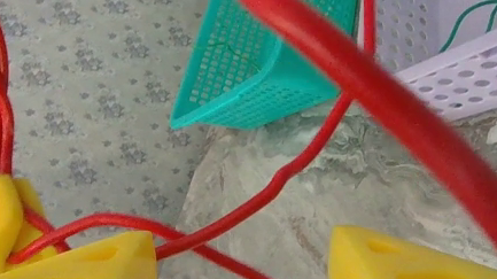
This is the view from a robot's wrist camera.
Along the tool axis, the teal basket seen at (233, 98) sits beyond the tool tip by 12.6in.
